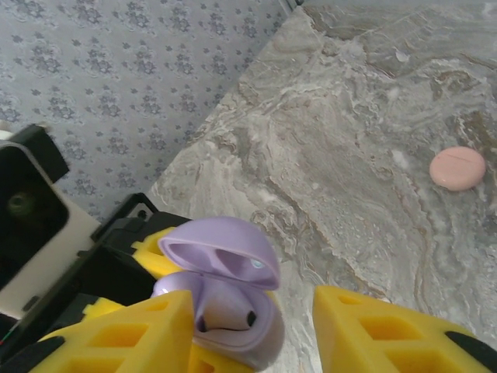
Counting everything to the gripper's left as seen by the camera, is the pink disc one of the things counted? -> no
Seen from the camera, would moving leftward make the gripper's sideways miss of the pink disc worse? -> yes
